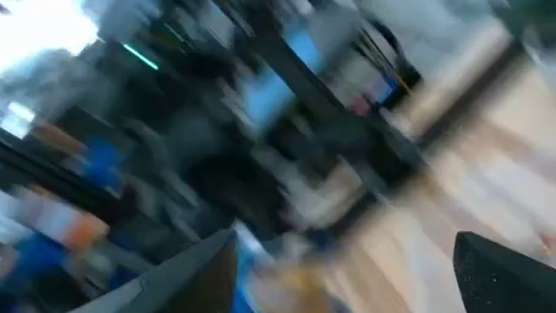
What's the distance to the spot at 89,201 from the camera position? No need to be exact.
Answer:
approximately 66 cm
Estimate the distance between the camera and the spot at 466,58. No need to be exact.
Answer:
approximately 85 cm
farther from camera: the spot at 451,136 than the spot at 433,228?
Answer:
yes
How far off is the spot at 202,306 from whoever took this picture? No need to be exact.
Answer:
approximately 8 cm
